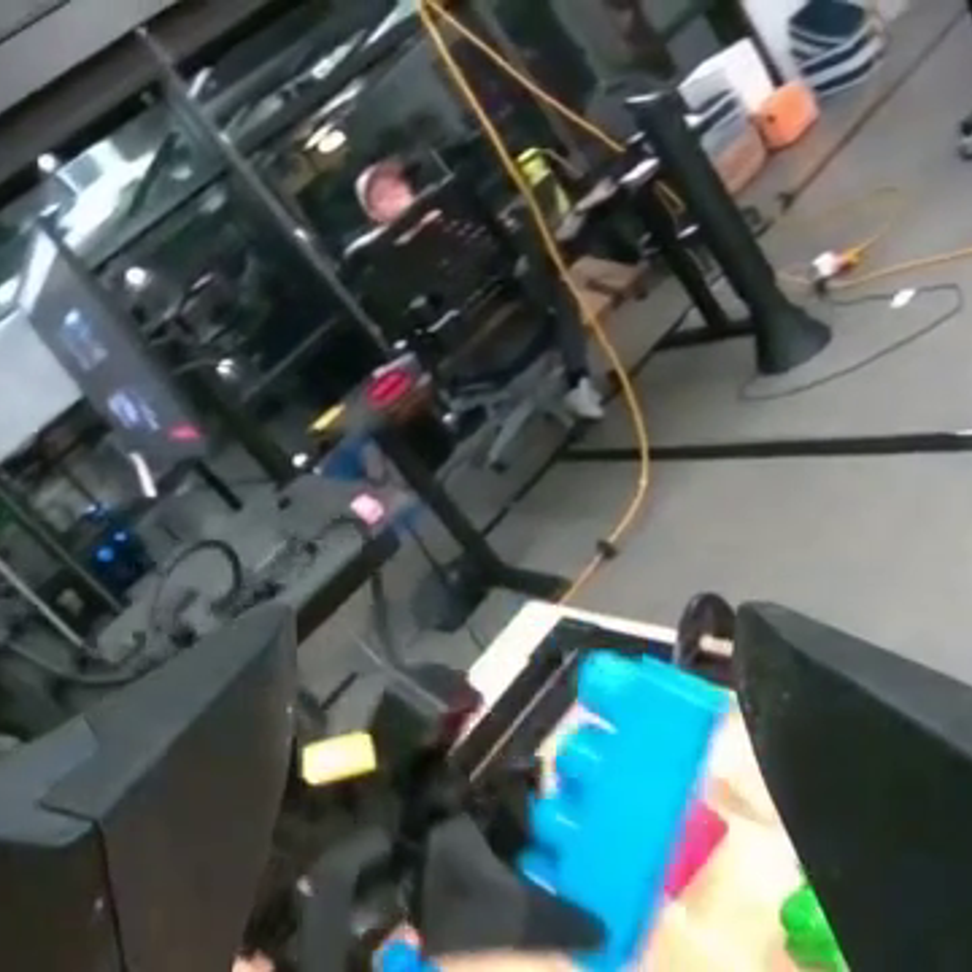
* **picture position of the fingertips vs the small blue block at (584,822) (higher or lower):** Higher.
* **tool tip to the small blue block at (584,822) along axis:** 19.7 centimeters.
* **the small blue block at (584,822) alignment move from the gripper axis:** 4.8 centimeters to the right / 20.4 centimeters down.
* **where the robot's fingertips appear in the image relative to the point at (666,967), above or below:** Above.
